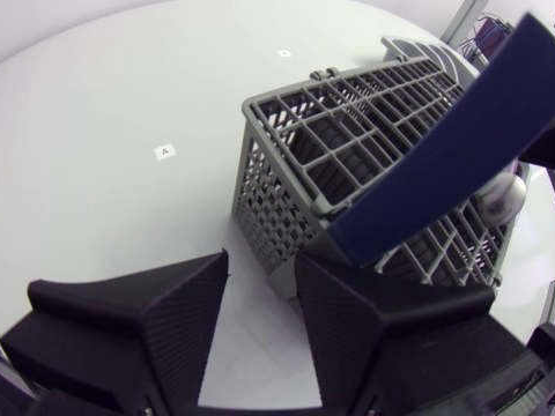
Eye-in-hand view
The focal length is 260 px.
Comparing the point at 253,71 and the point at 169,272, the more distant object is the point at 253,71.
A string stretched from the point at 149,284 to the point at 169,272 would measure 1.4 cm.
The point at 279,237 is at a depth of 14.8 cm.
